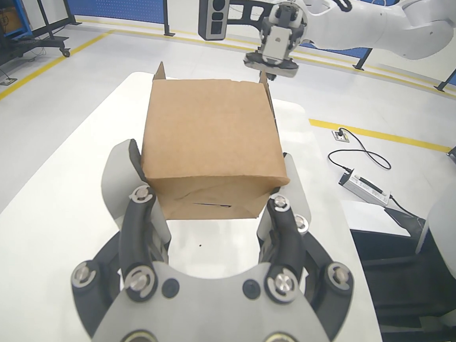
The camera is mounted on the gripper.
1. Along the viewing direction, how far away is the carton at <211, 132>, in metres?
Roughly 0.110 m.
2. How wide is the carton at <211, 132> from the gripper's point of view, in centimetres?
The carton at <211, 132>: about 7.8 cm.
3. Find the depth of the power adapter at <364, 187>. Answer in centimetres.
Estimated at 110.7 cm.
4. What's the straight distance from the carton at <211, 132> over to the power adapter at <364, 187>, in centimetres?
I'd say 137.1 cm.
